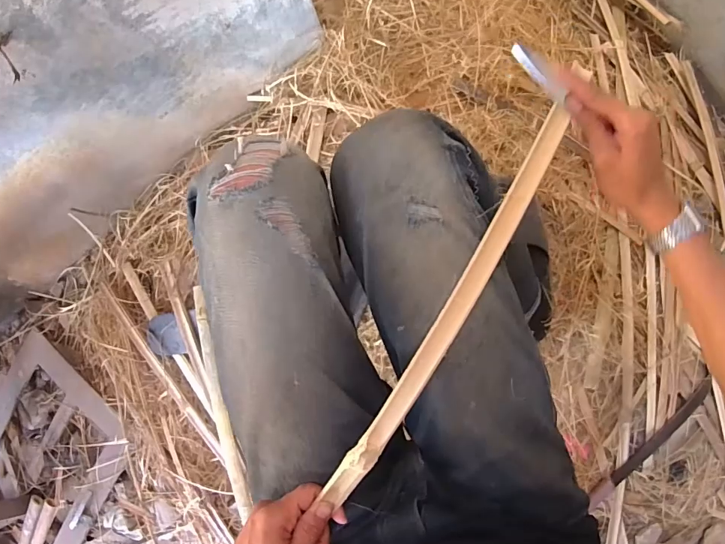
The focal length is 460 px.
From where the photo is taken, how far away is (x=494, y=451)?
1.195ft

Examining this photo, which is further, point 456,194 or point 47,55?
point 47,55

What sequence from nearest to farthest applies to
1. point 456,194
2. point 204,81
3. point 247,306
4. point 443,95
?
point 247,306, point 456,194, point 204,81, point 443,95

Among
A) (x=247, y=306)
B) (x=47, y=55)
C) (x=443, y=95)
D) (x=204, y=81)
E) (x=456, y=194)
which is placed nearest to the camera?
(x=247, y=306)

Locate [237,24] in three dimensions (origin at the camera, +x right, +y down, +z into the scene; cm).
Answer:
(-21.5, -40.9, 67.7)

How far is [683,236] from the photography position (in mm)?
325

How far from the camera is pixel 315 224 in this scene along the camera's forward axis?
345 millimetres

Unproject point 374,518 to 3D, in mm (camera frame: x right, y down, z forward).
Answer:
(9, 238, 402)

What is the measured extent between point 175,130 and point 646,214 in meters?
0.803

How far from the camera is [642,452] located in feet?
2.283

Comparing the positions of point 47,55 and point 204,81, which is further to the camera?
point 204,81

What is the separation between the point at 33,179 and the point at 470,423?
0.803 m

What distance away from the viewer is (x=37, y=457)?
835 mm

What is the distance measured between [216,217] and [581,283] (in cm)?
65.1

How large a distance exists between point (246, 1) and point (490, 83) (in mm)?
473

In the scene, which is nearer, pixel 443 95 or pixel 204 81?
pixel 204 81

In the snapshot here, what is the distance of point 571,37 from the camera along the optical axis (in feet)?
2.548

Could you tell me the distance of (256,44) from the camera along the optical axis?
0.741 metres

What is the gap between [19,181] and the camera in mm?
651

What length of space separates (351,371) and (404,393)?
50 millimetres

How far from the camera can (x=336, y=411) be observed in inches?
14.64

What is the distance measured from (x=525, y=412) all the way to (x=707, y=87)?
34.00 inches

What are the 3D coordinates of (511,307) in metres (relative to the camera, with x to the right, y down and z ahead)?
(0.123, 0.030, 0.371)
